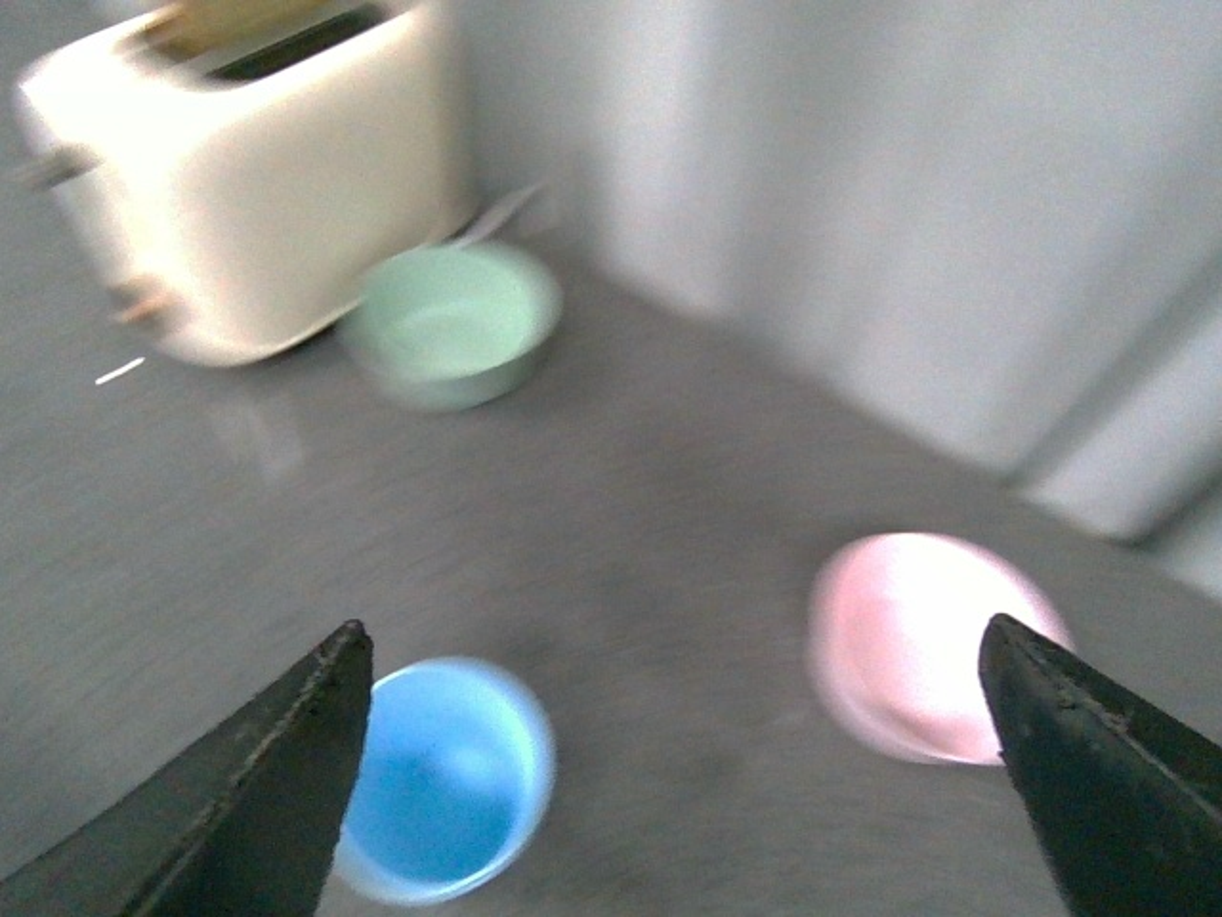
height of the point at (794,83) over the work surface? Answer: Approx. 205 mm.
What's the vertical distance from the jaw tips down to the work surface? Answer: Approx. 285 mm.
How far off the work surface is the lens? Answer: Approx. 375 mm.
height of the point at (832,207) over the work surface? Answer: Approx. 147 mm.
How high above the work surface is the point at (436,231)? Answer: Approx. 22 mm.
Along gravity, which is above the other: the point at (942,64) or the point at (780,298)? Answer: The point at (942,64).
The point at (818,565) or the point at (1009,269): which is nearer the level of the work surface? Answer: The point at (818,565).
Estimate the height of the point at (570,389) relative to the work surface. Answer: Approx. 0 mm.
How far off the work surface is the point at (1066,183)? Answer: Approx. 212 mm.
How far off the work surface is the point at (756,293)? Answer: Approx. 65 mm.
